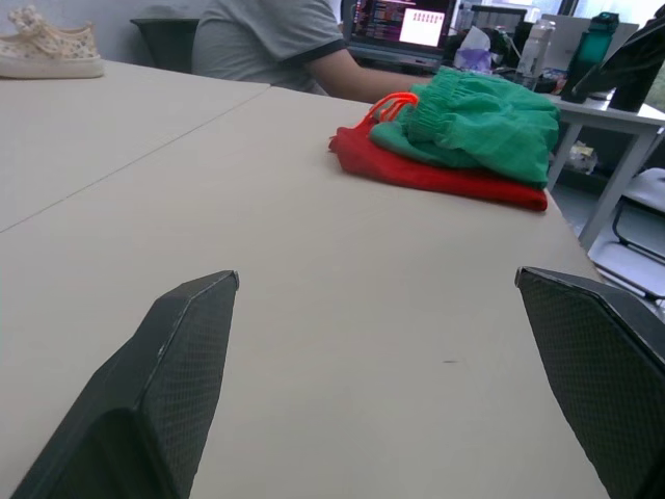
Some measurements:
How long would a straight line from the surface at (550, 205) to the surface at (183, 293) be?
405 mm or so.
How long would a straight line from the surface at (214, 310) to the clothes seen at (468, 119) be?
379 mm or so.
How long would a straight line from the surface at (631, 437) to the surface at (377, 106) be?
453 mm or so.
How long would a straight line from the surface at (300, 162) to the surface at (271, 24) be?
615 mm or so.
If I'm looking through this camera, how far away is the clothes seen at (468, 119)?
Somewhere near 400 mm.
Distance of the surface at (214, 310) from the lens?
It's roughly 85 mm from the lens.
